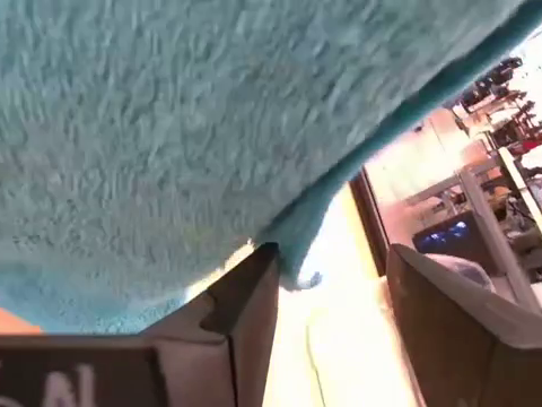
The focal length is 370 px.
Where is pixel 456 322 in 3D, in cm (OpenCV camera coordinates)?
(3.6, 2.3, 6.8)

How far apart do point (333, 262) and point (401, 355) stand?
124mm

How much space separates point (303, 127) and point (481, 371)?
0.183 feet

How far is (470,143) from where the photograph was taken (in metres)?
3.512

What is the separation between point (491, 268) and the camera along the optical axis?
2449 millimetres

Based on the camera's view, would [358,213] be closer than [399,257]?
No

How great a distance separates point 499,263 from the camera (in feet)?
7.972

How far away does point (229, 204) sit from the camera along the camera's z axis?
0.093 metres

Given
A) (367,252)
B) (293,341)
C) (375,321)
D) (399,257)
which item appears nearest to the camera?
(399,257)

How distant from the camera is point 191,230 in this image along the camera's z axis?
0.100m

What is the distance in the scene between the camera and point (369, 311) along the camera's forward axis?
0.370 meters

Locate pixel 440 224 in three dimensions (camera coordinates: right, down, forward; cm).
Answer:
(129.8, 15.8, 272.0)

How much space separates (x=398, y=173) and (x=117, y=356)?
3.398m

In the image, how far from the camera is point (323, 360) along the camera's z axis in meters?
0.291

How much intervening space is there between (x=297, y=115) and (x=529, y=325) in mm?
57

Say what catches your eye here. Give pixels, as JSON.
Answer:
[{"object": "teal towel", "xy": [157, 124]}]

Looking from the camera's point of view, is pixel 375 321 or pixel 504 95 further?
pixel 504 95

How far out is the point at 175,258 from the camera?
0.108 meters
